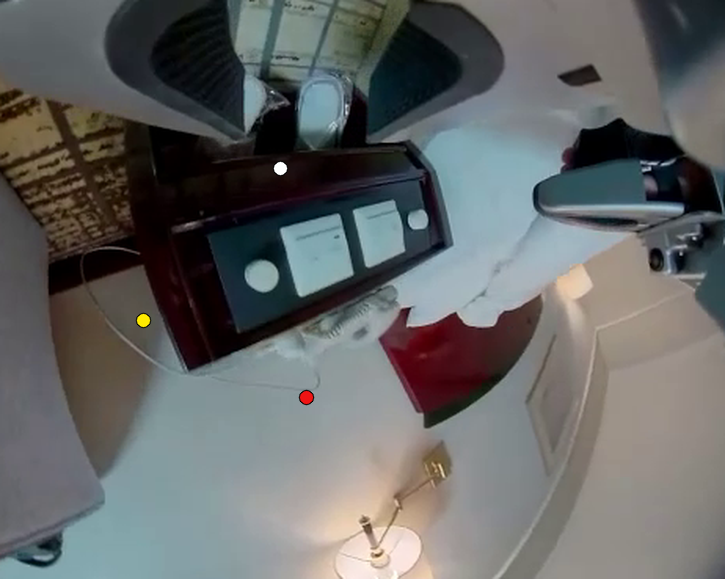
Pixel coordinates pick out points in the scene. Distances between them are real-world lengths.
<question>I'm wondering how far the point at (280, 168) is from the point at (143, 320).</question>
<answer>Approximately 62.1 cm.</answer>
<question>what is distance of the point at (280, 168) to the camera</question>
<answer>Approximately 26.9 cm.</answer>
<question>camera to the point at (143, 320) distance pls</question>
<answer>Approximately 50.2 cm.</answer>
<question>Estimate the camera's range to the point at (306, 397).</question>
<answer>Approximately 68.4 cm.</answer>
